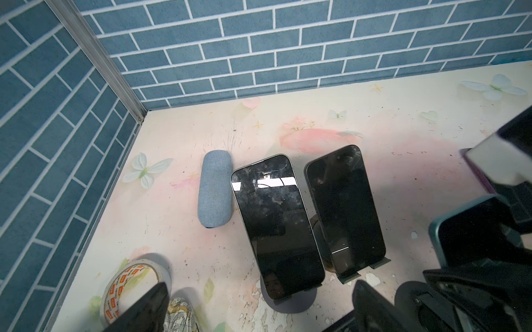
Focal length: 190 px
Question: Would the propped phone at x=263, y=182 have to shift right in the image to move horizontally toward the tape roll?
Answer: No.

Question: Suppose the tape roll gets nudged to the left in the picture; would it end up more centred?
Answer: No.

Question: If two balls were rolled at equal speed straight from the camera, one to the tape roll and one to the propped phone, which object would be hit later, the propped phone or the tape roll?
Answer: The tape roll.

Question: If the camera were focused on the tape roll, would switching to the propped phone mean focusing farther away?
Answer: No.

